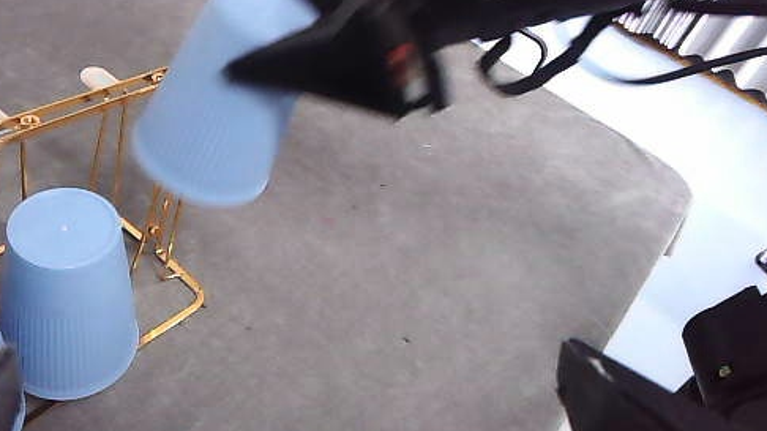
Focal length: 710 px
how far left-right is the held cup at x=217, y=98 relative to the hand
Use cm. Left by 3.7 cm
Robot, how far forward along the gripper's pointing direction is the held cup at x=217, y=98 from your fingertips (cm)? 23.1 cm
